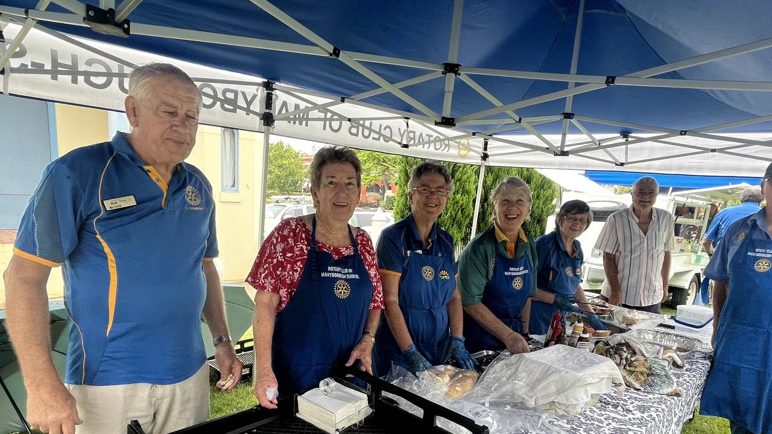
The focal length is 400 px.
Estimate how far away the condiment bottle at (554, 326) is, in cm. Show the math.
Endpoints: (559, 310), (546, 347)
Actual span ≈ 20.4 cm
Span in pixels = √((559 − 546)² + (347 − 310)²) = 39 px
Distance = focal length × actual span ÷ span in pixels = 400 × 20.4 ÷ 39 = 209.2 cm
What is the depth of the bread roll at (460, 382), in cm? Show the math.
Endpoints: (473, 371), (448, 396)
Actual span ≈ 14.2 cm
Span in pixels = √((473 − 448)² + (396 − 371)²) = 35 px
Distance = focal length × actual span ÷ span in pixels = 400 × 14.2 ÷ 35 = 162.3 cm
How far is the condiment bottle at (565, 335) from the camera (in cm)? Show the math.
Endpoints: (567, 323), (562, 344)
Actual span ≈ 10.9 cm
Span in pixels = √((567 − 562)² + (344 − 323)²) = 22 px
Distance = focal length × actual span ÷ span in pixels = 400 × 10.9 ÷ 22 = 198.2 cm
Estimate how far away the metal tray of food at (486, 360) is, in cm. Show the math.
Endpoints: (471, 355), (499, 354)
Actual span ≈ 14.7 cm
Span in pixels = √((499 − 471)² + (355 − 354)²) = 28 px
Distance = focal length × actual span ÷ span in pixels = 400 × 14.7 ÷ 28 = 210.0 cm
